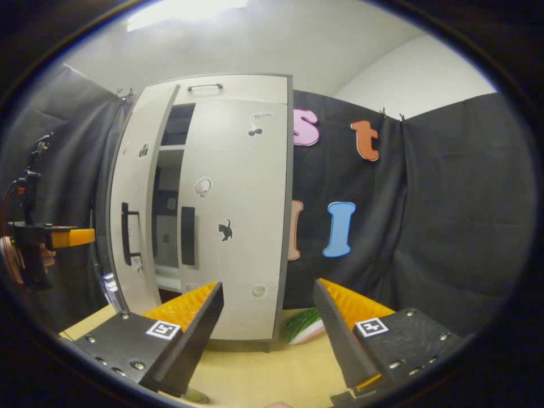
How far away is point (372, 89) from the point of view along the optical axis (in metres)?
1.172

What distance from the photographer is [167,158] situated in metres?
0.531

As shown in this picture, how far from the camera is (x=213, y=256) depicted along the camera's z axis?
404mm

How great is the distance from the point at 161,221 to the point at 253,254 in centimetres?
51.4

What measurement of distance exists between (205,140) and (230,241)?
28.7 centimetres

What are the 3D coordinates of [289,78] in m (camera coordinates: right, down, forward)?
(0.063, -0.472, 0.464)

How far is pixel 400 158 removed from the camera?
858 millimetres

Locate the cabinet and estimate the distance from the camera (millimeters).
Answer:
[243, 91], 441 millimeters

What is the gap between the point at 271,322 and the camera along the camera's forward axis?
1.405 feet

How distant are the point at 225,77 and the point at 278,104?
0.729 feet

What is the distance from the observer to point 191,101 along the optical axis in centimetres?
42.3

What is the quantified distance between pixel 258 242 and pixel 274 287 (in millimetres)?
148

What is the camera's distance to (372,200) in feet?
2.819

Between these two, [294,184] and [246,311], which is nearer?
[246,311]

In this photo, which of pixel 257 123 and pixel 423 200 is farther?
pixel 423 200

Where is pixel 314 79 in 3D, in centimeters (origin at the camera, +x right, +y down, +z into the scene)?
(50.6, -166.4, 161.2)

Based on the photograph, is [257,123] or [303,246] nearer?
[257,123]

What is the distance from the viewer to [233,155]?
0.417 meters

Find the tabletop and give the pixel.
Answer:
(266, 371)
